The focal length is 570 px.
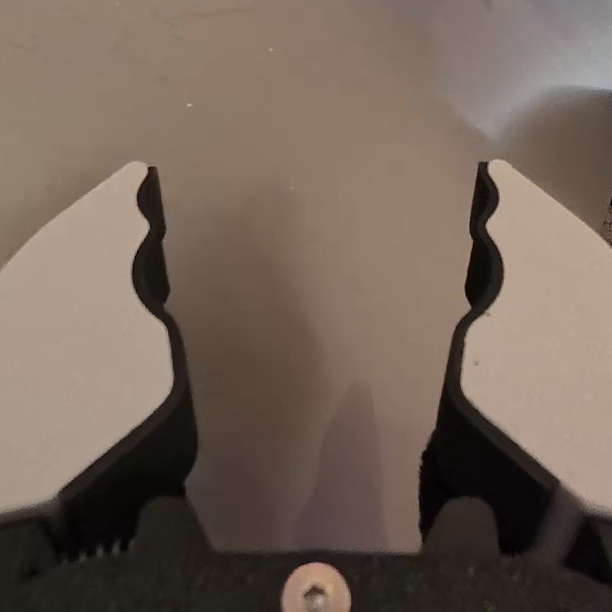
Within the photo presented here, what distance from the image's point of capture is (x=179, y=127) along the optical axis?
19.1 centimetres

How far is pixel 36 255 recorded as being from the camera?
9.6 cm

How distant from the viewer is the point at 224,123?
0.201 metres

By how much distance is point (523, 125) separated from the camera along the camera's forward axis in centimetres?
29.6

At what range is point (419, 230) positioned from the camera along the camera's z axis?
9.16 inches

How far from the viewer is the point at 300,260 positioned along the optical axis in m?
0.200

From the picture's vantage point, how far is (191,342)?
0.568 ft

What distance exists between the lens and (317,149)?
218 mm
